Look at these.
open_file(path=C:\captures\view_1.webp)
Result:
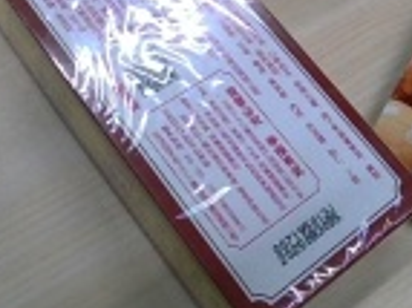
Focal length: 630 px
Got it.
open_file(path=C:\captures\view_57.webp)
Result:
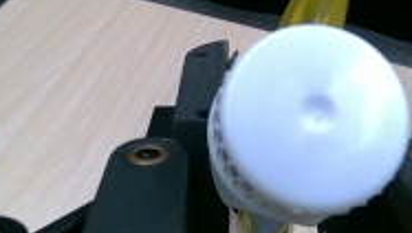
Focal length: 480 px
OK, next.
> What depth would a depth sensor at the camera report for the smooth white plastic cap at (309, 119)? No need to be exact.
Approximately 7 cm
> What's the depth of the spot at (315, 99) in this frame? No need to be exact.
Approximately 7 cm
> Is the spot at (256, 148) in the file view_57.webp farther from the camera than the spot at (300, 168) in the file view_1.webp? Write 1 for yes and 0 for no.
0
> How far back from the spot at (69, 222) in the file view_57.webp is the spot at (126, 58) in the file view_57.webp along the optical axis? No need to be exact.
Approximately 42 cm
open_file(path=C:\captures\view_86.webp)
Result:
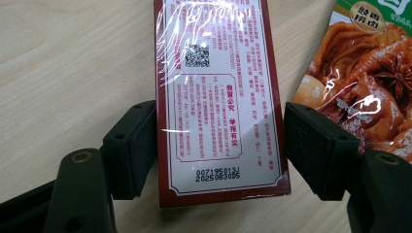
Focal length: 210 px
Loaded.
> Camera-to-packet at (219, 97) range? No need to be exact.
Approximately 9 cm
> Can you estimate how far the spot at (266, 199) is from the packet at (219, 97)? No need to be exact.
Approximately 7 cm
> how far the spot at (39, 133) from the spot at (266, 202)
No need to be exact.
Approximately 12 cm
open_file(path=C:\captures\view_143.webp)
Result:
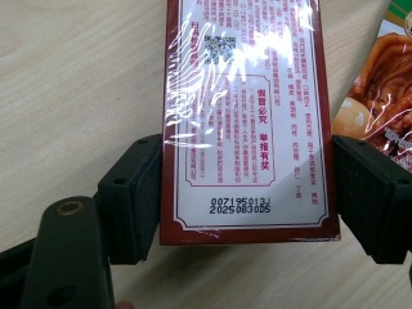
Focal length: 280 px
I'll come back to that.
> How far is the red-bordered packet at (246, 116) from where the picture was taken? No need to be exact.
Approximately 9 cm
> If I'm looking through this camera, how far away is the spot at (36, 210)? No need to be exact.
Approximately 11 cm
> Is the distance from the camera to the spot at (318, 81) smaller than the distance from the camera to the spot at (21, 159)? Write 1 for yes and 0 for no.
1
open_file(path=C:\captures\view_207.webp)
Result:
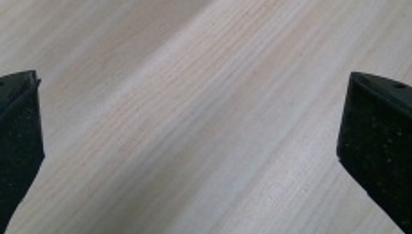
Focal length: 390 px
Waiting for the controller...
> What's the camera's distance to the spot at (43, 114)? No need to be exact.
Approximately 14 cm
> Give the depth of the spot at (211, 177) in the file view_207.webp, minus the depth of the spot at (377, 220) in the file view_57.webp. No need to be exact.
7 cm
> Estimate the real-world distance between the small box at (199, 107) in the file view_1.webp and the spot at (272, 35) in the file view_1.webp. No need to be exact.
Approximately 3 cm
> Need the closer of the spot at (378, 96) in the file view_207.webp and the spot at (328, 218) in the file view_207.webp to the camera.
The spot at (378, 96) in the file view_207.webp
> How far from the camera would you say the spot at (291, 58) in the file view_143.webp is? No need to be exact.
Approximately 9 cm
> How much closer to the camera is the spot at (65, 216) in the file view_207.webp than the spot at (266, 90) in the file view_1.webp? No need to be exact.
3 cm
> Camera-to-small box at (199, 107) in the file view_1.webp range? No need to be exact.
Approximately 15 cm
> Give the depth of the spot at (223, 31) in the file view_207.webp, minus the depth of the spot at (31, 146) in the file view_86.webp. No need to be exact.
7 cm
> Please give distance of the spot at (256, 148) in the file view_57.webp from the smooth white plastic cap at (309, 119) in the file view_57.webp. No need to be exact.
Approximately 1 cm
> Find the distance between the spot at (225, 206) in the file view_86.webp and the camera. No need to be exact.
Approximately 11 cm
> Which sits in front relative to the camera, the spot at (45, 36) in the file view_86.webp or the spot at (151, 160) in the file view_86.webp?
The spot at (151, 160) in the file view_86.webp
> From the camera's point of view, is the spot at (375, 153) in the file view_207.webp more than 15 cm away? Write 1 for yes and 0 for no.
0
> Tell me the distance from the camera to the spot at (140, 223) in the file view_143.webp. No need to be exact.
Approximately 7 cm
